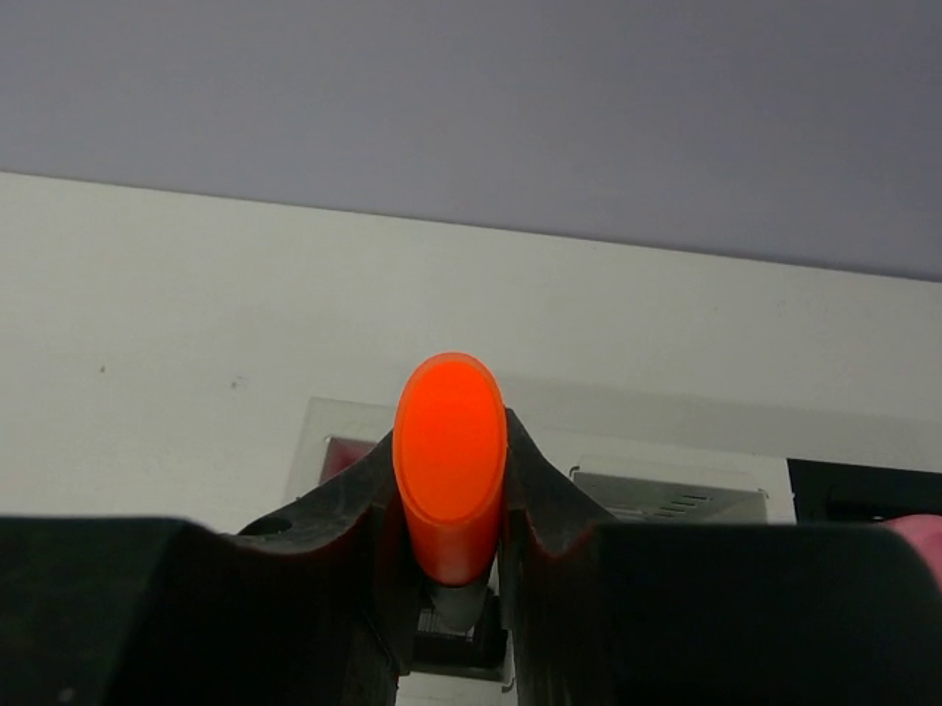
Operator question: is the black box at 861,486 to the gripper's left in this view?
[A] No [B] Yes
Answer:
A
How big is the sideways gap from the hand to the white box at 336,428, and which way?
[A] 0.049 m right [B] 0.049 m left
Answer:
B
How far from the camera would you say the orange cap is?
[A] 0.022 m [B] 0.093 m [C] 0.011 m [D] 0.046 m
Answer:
B
